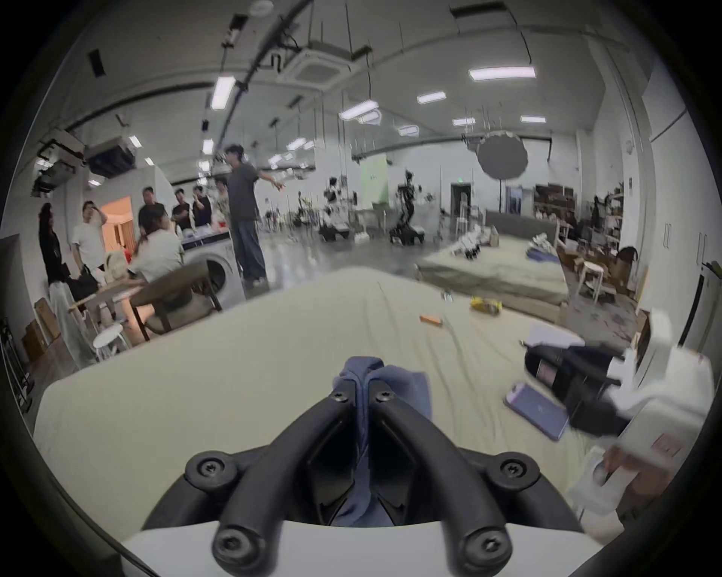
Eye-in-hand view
[request] Is the surface at (442, 355) in excess of 0.2 m from the lens? Return a boolean.
[reply] true
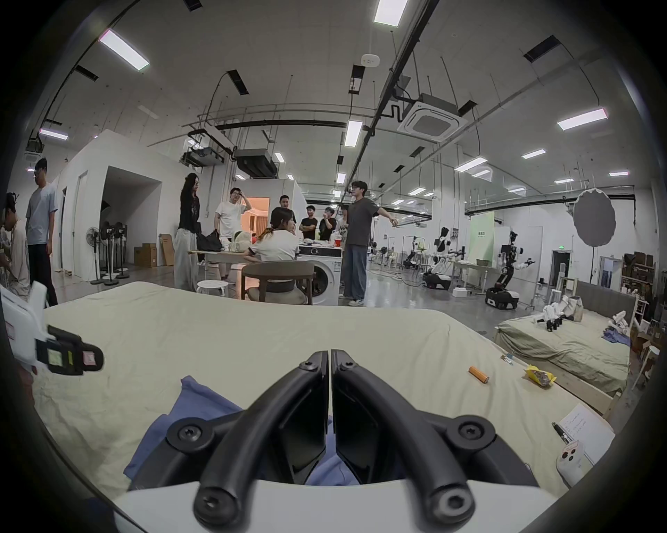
[request] Is the surface at (401, 283) in excess of 2.5 m from the lens? Return a boolean.
[reply] true
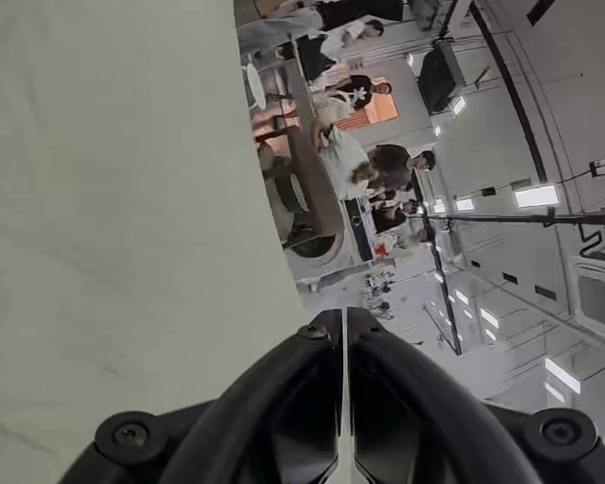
[request] Is the surface at (245, 131) in excess of 0.5 m from the lens? Return a boolean.
[reply] true
